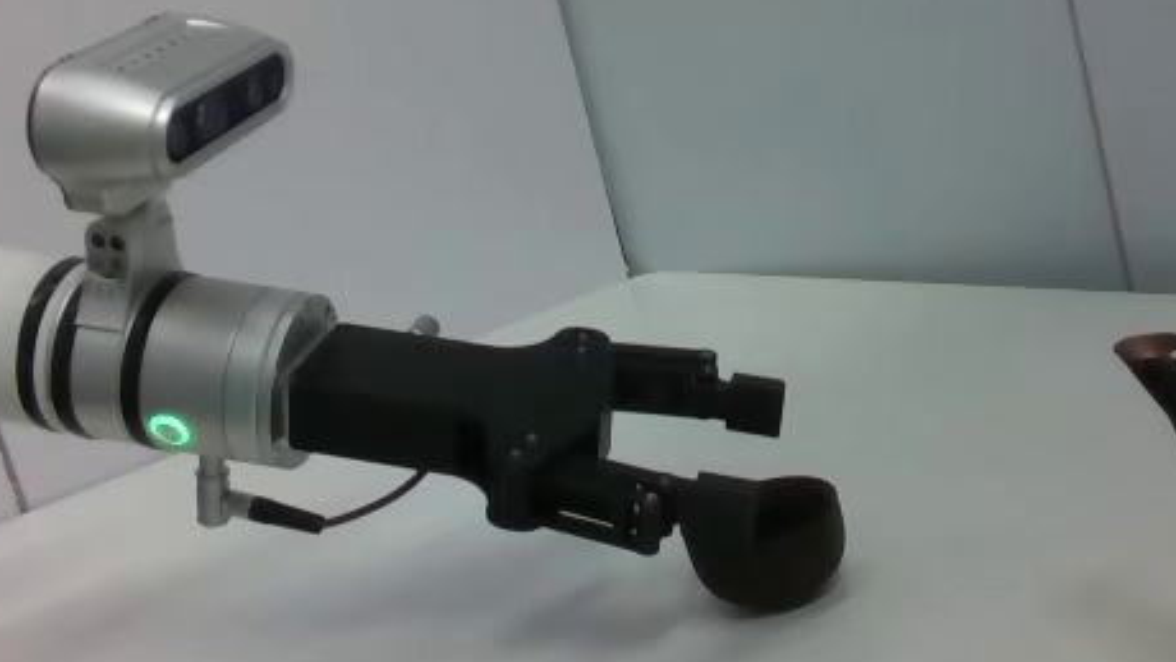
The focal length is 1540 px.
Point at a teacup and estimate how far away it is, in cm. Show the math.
Pixel: (760, 535)
Endpoints: (687, 542), (845, 547)
Apparent span = sqrt((845 - 687)^2 + (547 - 542)^2) = 158 px
Actual span ≈ 5.0 cm
Distance from the camera = focal length * actual span / apparent span = 1540 * 5.0 / 158 = 48.7 cm
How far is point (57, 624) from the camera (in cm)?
63.2
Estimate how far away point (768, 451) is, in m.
0.630
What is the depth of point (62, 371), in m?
0.470
